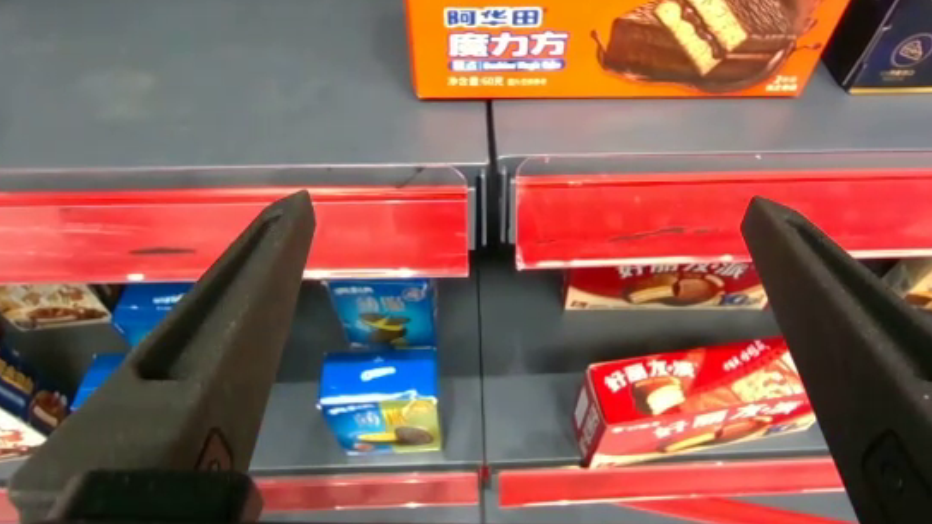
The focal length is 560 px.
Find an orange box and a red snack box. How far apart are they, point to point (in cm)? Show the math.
Orange box: at (566, 7), depth ≈ 22.0 cm
Red snack box: at (669, 403), depth ≈ 46.8 cm
Difference across the image ≈ 26.2 cm
Depth difference = 46.8 − 22.0 = 24.8 cm
Total distance = √(difference across the image² + depth difference²) = √(26.2² + 24.8²) = 36.1 cm
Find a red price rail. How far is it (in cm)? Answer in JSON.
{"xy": [908, 170], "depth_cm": 23.0}
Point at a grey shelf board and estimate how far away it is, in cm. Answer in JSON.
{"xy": [828, 120], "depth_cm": 24.8}
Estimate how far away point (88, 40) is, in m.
0.283
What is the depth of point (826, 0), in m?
0.219
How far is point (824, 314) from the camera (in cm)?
9.3
